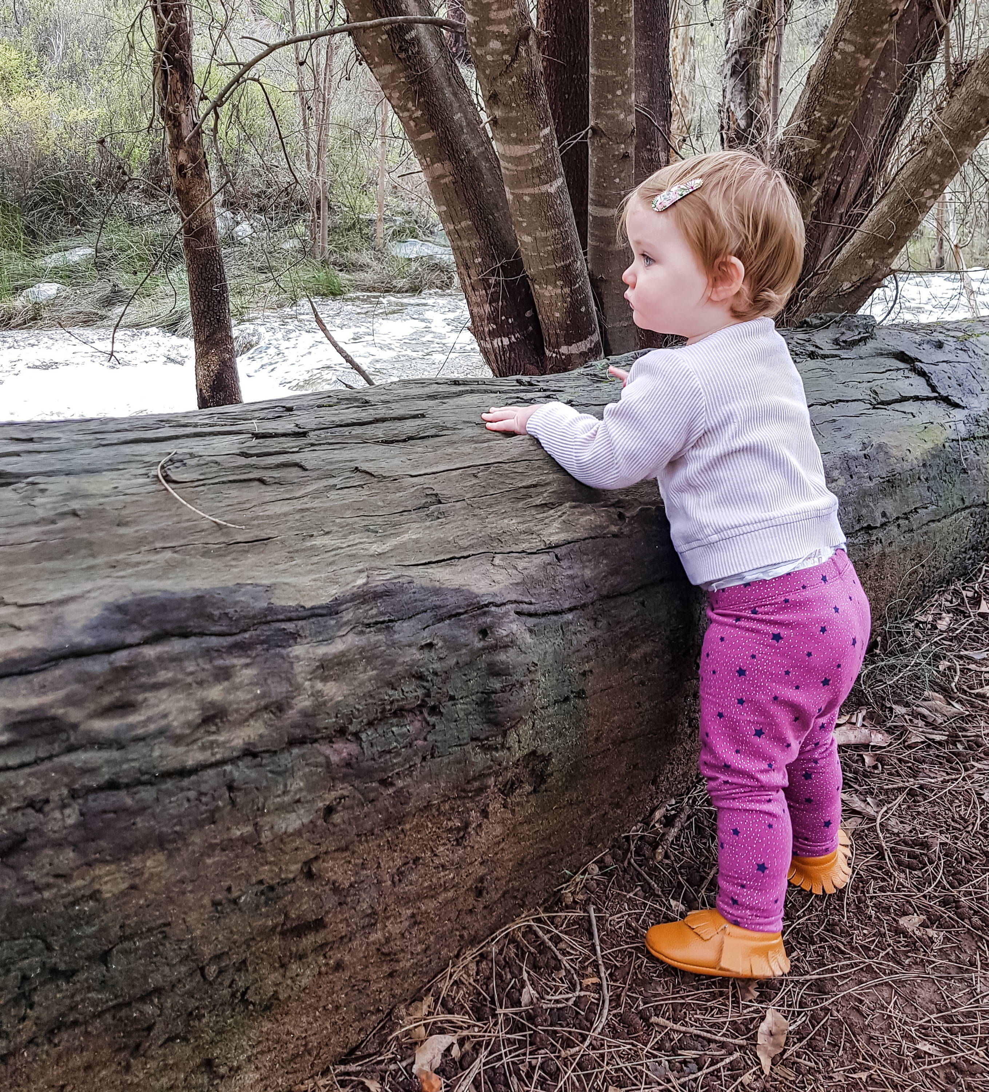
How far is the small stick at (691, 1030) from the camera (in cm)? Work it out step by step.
Edge pixels: (650, 1019), (743, 1044)
True size ≈ 17.7 cm
Size in pixels = √((743 - 650)² + (1044 - 1019)²) = 96 px
Focal length ≈ 820 px
Distance = focal length · true size / size in pixels = 820 · 17.7 / 96 = 151.2 cm
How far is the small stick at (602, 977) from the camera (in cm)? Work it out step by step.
Edge pixels: (593, 905), (595, 1035)
True size ≈ 25.1 cm
Size in pixels = √((595 - 593)² + (1035 - 905)²) = 130 px
Distance = focal length · true size / size in pixels = 820 · 25.1 / 130 = 158.3 cm
